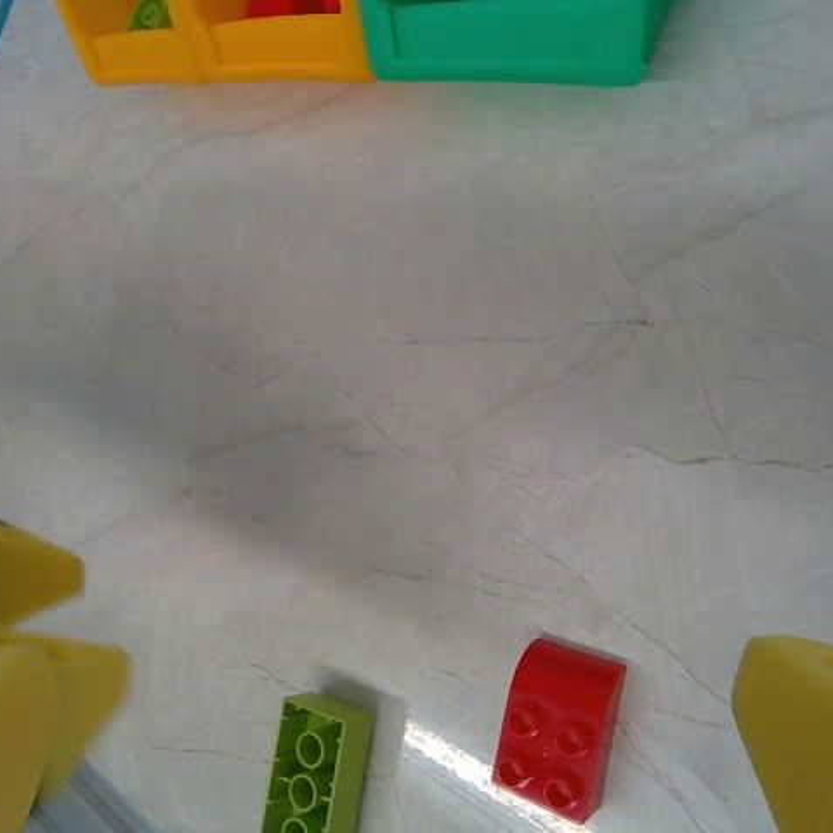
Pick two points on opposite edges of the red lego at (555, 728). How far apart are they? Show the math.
Actual size ≈ 3.4 cm
Endpoints: (503, 718), (612, 741)
Apparent size = √((612 − 503)² + (741 − 718)²) = 111 px
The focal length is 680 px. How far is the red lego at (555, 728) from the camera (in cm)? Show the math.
Distance from the camera = focal length × actual size / apparent size = 680 × 3.4 / 111 = 20.8 cm
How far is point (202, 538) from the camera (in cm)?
34.4
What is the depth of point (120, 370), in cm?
41.0
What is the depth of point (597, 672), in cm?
22.3
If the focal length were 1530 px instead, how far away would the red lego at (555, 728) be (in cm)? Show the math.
Distance from the camera = focal length × actual size / apparent size = 1530 × 3.4 / 111 = 46.9 cm
